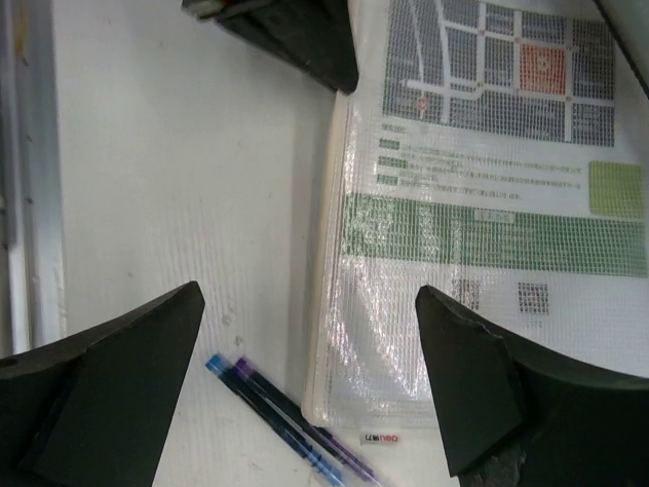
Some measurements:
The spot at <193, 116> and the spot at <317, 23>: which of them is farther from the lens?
The spot at <193, 116>
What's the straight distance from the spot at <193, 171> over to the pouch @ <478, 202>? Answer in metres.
0.190m
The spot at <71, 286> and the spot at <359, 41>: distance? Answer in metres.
0.240m
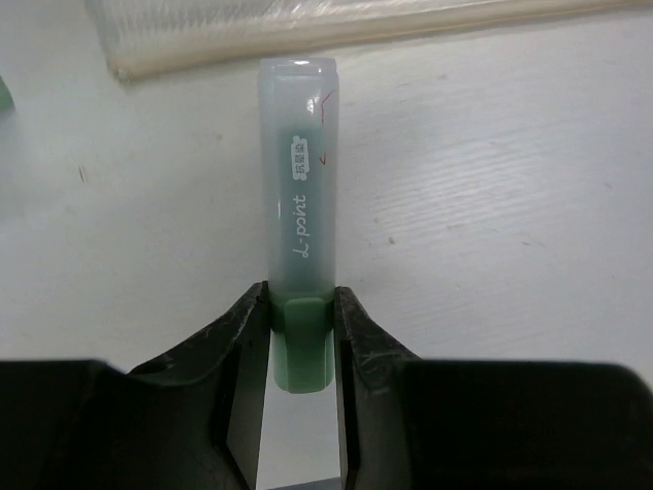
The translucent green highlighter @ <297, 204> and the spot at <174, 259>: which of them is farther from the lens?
The spot at <174, 259>
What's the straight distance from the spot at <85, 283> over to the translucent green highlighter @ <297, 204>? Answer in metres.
0.138m
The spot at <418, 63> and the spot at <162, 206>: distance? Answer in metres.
0.128m
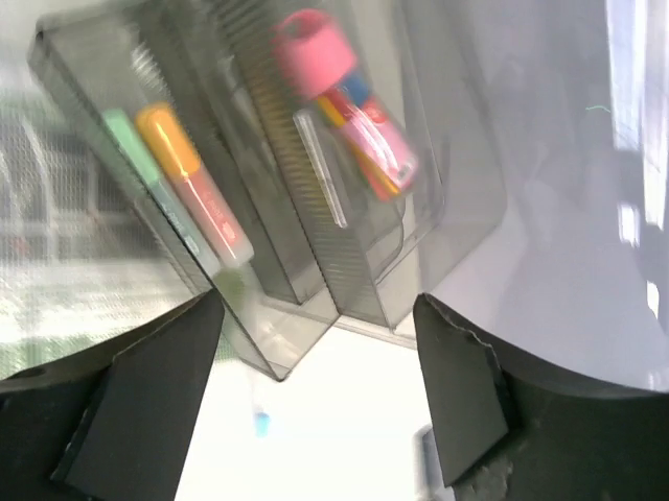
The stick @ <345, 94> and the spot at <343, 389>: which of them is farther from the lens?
The spot at <343, 389>
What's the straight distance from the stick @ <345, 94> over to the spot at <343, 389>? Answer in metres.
0.343m
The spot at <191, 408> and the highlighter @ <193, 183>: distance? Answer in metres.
0.184m
